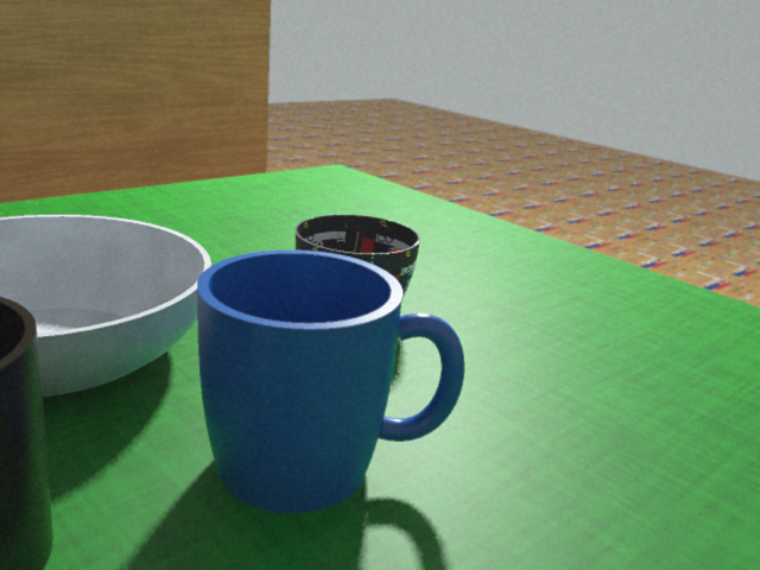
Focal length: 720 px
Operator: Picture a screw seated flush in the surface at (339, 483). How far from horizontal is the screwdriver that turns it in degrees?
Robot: 12°
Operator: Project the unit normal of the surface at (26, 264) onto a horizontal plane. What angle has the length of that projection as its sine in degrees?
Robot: 54°
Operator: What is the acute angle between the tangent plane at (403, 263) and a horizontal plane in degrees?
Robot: 86°
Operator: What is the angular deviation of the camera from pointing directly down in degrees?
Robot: 68°
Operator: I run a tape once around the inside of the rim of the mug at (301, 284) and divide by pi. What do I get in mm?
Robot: 70 millimeters
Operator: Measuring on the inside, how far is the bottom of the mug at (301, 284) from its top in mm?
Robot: 77 millimeters
